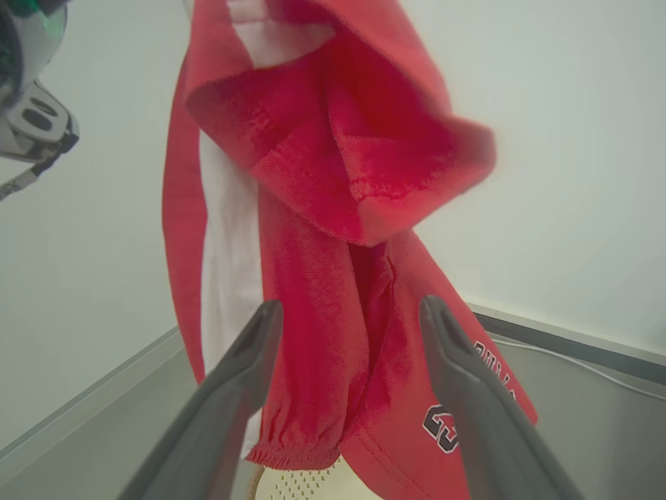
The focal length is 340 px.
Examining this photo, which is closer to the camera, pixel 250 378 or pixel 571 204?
pixel 250 378

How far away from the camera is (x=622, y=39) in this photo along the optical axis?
0.411 meters

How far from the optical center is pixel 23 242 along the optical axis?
608 millimetres

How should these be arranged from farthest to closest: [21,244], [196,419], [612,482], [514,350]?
[514,350] → [21,244] → [612,482] → [196,419]

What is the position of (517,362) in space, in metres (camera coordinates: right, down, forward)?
(0.385, 0.233, 0.673)

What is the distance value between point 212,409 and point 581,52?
1.946 feet

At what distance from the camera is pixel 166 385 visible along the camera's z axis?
79.7cm

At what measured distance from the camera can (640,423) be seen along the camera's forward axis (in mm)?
514

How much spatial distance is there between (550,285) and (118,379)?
947 millimetres

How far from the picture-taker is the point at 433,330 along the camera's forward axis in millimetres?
89

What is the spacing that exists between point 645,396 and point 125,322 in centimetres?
105.8

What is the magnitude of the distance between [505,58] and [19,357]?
3.222 ft

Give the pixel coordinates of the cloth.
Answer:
[332, 173]

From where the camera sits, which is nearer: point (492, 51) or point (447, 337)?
point (447, 337)

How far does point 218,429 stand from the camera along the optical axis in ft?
0.212

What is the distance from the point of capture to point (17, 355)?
62.9 centimetres

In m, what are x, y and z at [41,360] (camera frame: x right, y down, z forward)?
(-0.574, 0.216, 0.659)

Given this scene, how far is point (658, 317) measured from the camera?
52.6cm
